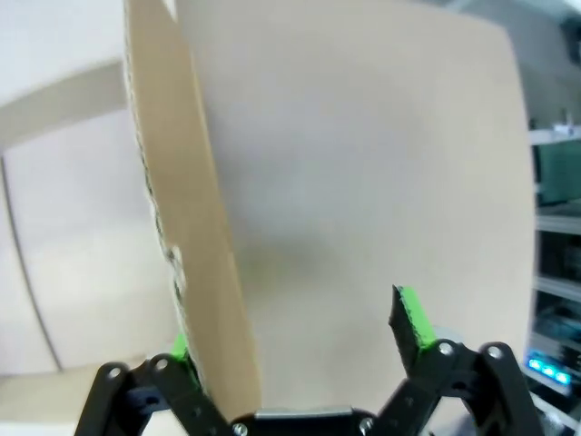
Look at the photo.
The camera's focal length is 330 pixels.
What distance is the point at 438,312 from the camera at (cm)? 37cm
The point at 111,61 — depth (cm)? 27cm
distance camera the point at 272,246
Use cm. 32cm
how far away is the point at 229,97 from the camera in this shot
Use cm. 30cm
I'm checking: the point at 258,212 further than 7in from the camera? Yes
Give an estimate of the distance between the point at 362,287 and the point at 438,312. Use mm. 115mm
